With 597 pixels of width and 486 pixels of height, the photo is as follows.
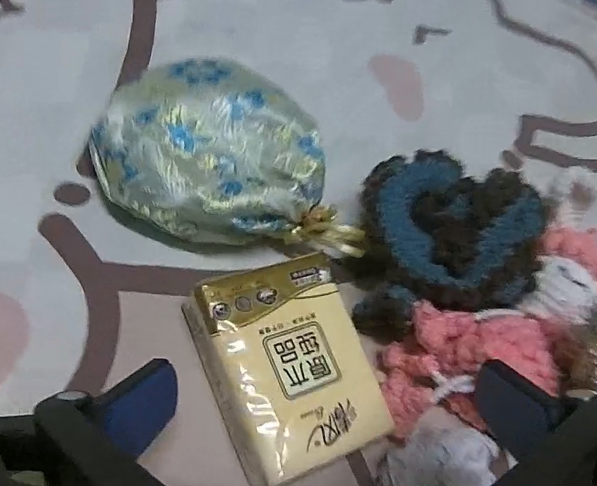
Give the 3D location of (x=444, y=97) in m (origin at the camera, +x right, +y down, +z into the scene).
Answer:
(0.081, -0.082, 0.279)

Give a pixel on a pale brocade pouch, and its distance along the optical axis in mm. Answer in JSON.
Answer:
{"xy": [209, 153], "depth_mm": 189}

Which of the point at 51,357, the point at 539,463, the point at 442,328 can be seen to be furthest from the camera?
the point at 442,328

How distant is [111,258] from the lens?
18.9cm

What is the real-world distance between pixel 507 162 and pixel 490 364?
17.5 cm

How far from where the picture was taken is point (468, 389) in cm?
19.2

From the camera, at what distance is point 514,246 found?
0.637 feet

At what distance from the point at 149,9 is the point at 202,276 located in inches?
5.41

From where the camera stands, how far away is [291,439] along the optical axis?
16.2 centimetres

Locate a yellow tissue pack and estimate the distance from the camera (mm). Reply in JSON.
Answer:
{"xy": [291, 365], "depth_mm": 172}

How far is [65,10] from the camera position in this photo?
21.9 cm

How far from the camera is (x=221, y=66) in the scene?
0.708ft

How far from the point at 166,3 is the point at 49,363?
17.7cm

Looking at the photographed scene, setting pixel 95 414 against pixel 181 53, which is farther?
pixel 181 53

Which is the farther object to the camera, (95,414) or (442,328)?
(442,328)

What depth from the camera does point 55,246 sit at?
18.2cm

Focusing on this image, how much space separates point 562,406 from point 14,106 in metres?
0.222

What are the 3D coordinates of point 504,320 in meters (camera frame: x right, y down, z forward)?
(0.079, 0.030, 0.191)

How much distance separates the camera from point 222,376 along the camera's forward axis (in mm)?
169
